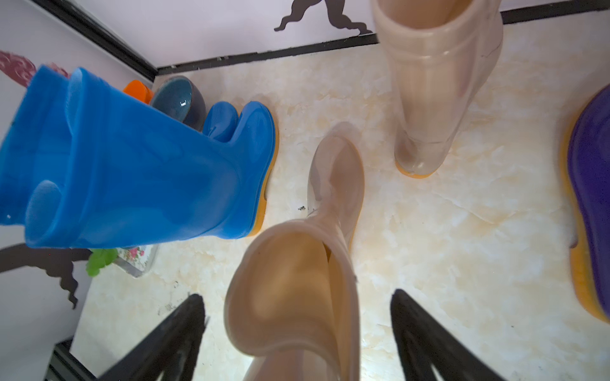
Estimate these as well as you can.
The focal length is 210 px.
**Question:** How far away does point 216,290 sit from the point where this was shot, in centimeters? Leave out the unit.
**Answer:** 39.6

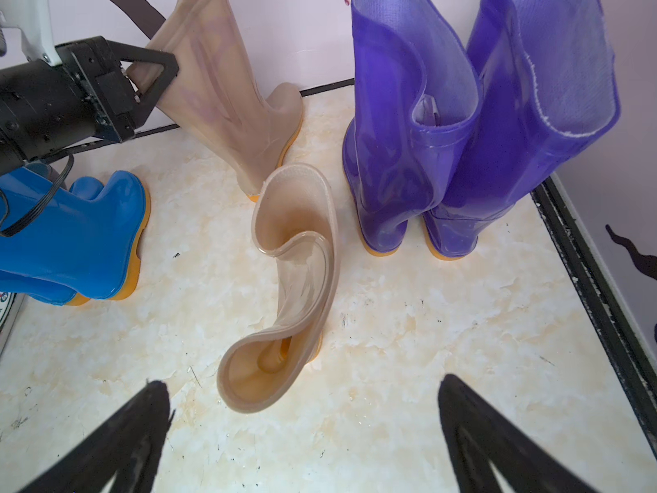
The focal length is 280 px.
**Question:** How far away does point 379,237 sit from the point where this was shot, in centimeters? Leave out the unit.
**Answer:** 37.1

